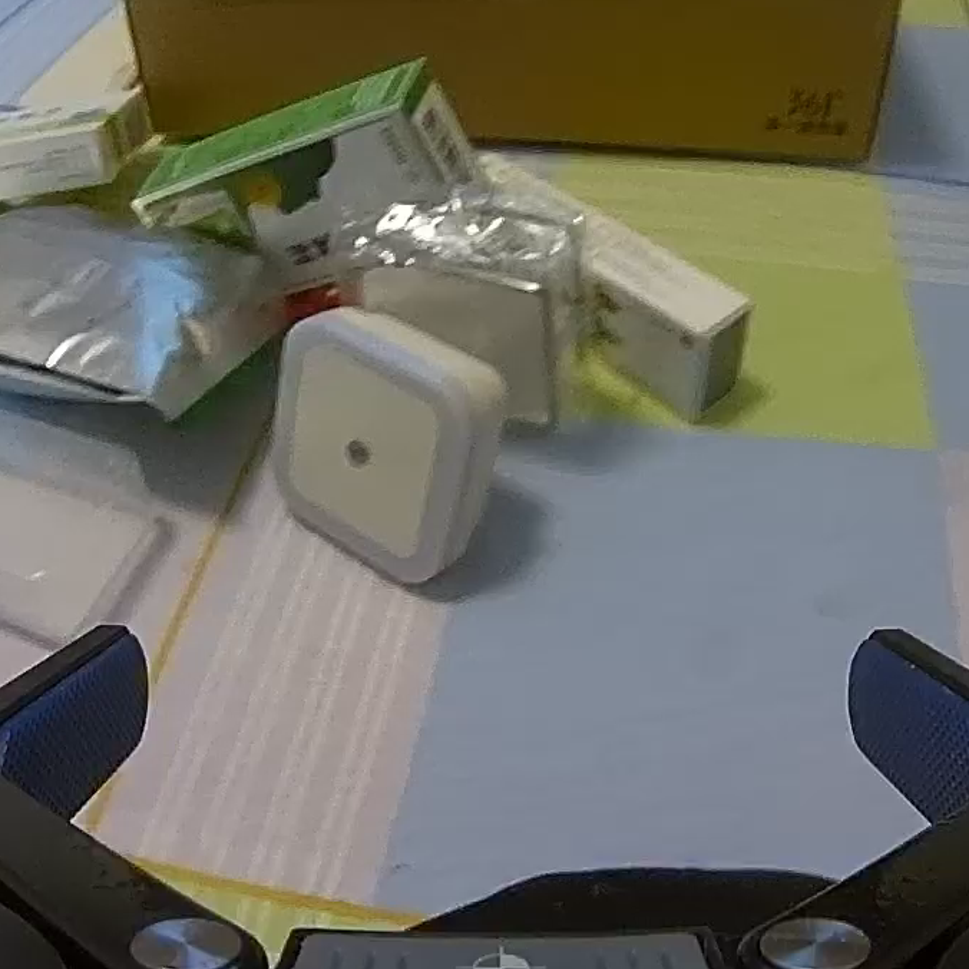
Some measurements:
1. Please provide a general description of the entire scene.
Several small boxes and shiny silver packages are gathered on a surface covered with a multicoloured patchwork pattern, with a large brown box behind them. A white, rounded-square object with a small dark circle at its centre stands in front of the pile. The two jaws of a gripper are visible at the lower left and lower right.
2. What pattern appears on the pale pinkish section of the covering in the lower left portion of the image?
Light stripes
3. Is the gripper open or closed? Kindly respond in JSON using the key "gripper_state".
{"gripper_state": "open"}
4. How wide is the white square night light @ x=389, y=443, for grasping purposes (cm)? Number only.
6.8
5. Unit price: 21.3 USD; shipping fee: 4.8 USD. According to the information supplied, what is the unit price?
21.3 USD
